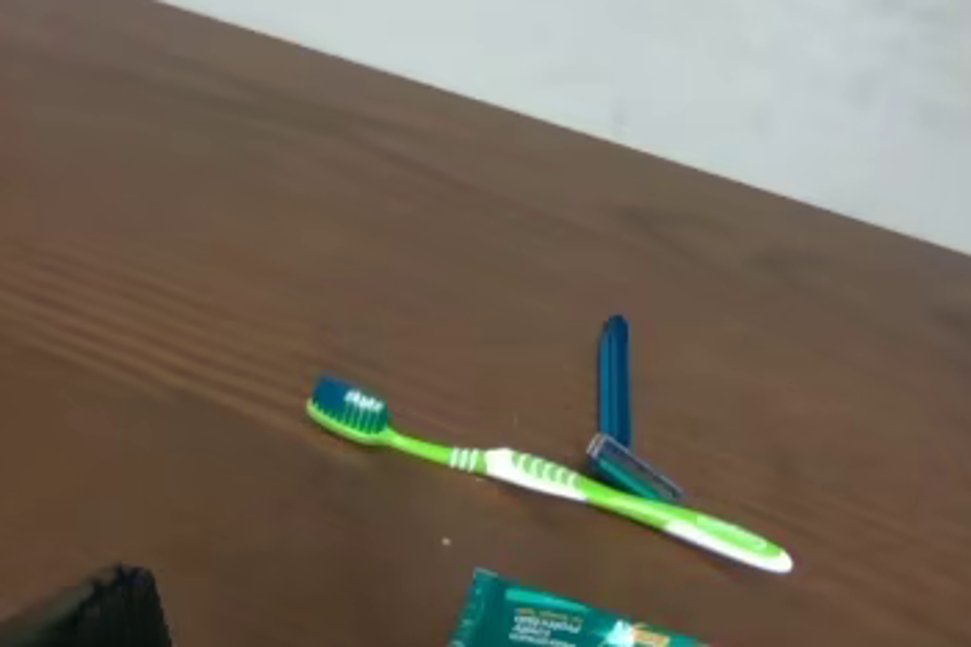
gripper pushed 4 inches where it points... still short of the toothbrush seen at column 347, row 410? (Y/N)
Y
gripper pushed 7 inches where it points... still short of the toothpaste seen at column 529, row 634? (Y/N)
N
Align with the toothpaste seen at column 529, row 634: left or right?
Looks like left.
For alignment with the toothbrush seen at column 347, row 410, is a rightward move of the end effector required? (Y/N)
N
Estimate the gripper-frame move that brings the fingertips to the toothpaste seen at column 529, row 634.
In the tool frame, the offset from the fingertips to the toothpaste seen at column 529, row 634 is 0.5 inches to the left, 5.4 inches down and 4.9 inches forward.
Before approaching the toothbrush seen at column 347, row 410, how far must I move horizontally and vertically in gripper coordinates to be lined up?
Move 3.2 inches to the left and 4.4 inches down.
